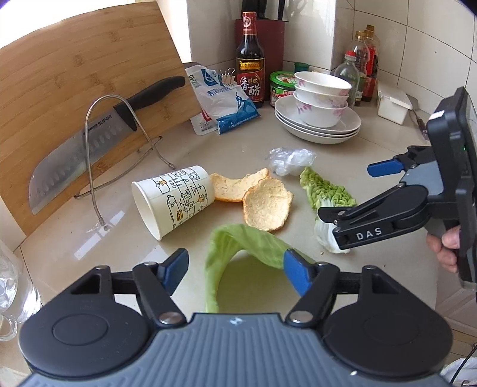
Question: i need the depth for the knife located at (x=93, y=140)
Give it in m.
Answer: 0.24

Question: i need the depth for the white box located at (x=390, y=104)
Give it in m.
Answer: 0.48

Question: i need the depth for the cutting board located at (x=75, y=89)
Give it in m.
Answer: 0.21

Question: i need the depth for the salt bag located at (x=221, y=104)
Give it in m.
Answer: 0.41

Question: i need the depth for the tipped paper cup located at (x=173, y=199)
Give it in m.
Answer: 0.24

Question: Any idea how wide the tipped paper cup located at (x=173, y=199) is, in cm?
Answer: 6

